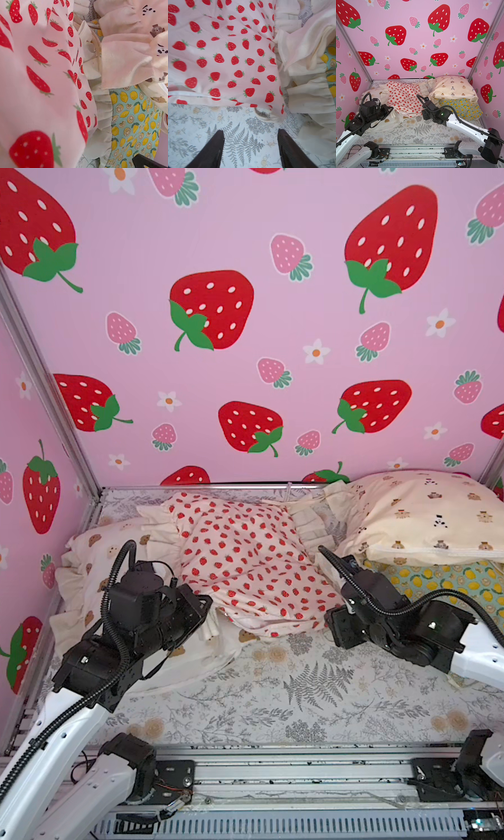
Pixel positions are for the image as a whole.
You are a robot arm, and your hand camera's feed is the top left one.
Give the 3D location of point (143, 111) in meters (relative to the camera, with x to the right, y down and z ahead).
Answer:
(0.137, 0.057, 0.549)

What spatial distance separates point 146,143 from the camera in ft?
1.99

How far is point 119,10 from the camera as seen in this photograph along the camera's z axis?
0.49 meters

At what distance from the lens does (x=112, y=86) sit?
406mm

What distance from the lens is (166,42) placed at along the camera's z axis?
1.412 feet

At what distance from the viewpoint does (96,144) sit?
0.50m

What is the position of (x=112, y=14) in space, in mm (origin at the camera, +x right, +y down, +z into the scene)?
(63, -149, 487)

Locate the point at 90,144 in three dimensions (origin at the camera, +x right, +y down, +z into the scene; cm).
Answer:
(0.9, 11.8, 49.8)

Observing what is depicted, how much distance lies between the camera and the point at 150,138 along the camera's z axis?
61.3 cm

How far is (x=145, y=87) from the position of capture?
45.3cm

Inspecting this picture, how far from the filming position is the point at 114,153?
53.3 cm

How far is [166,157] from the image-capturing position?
79.7 cm
